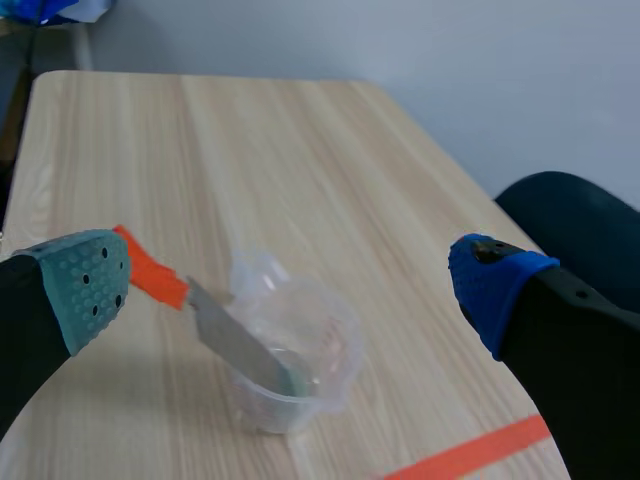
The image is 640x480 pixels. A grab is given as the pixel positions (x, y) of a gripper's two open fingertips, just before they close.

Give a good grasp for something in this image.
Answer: [[230, 273], [300, 363]]

